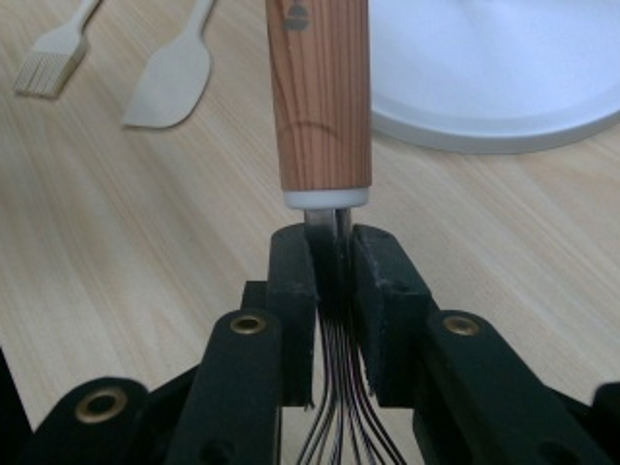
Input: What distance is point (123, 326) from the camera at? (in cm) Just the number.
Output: 18.2
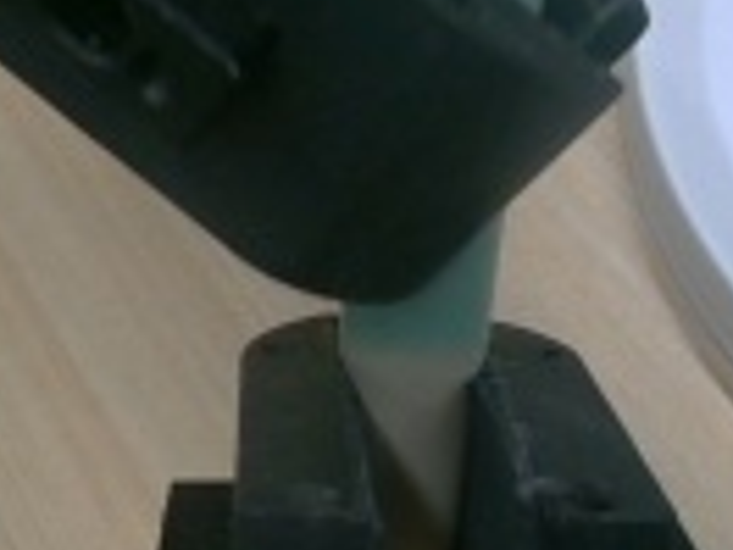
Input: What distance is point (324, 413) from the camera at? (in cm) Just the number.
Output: 8.6
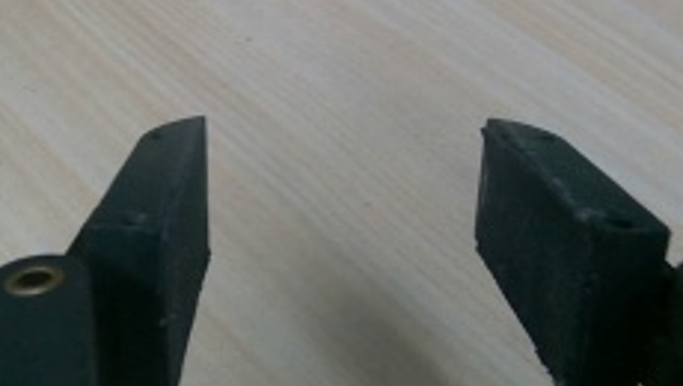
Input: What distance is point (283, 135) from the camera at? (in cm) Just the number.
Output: 15.6
